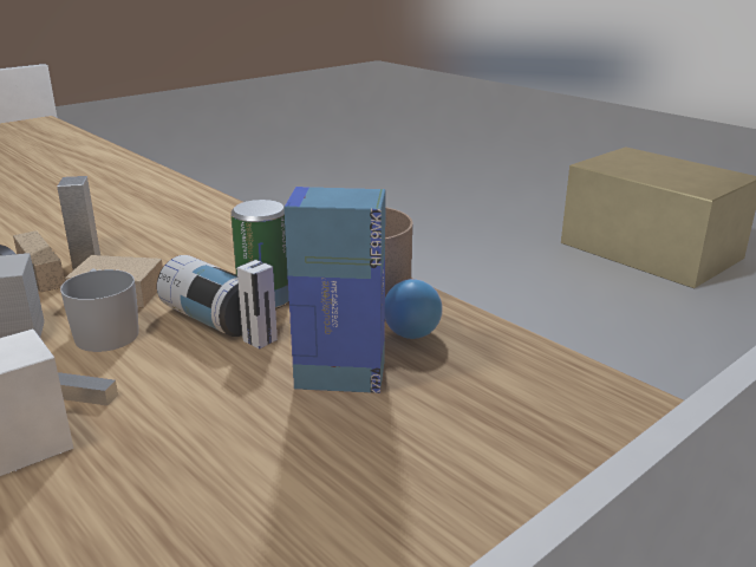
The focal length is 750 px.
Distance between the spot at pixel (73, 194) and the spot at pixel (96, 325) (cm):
25
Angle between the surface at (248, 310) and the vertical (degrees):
0
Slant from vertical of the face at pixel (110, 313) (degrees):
2
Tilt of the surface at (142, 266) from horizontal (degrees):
0
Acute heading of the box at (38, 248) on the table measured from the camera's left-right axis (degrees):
55
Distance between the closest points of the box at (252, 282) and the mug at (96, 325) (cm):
12
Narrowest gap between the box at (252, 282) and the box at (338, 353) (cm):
5
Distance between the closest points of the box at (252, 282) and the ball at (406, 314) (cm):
12
